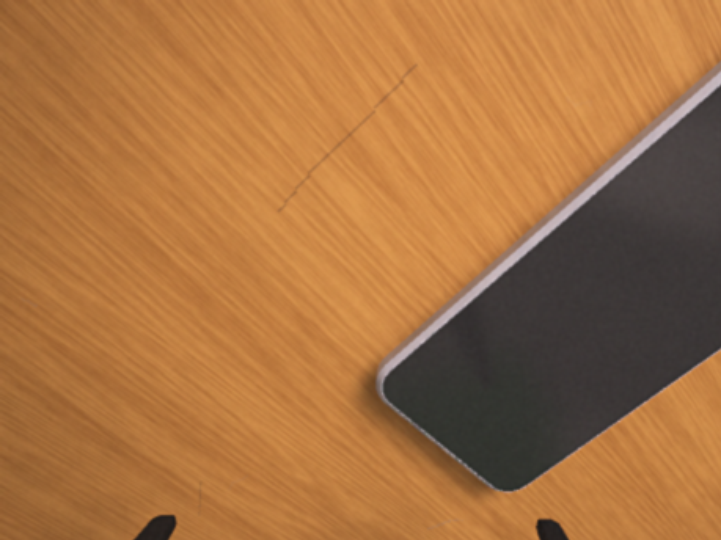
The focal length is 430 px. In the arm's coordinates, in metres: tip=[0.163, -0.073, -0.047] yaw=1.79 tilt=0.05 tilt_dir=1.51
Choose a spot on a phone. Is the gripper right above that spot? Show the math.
Phone: at (622, 277)
Spot straight below the gripper: (361, 426)
Offset right in the picture ≈ 0.078 m
Offset up in the picture ≈ 0.060 m
Picture right, in the arm's axes = (cos(yaw), sin(yaw)) = (cos(1.79), sin(1.79)) = (-0.217, 0.976)
Picture up, in the arm's axes = (-sin(yaw), cos(yaw)) = (-0.976, -0.217)
Move = offset right * picture right + offset up * picture up = 0.078 * (-0.217, 0.976) + 0.060 * (-0.976, -0.217) = (-0.075, 0.063) m
Target = tip + move = (0.163, -0.073) + (-0.075, 0.063) = (0.088, -0.010) m
Length of the move = sqrt((-0.075)^2 + 0.063^2) = 0.098 m
Lined up (within 0.02 m)? 0.098 >= 0.02, so no
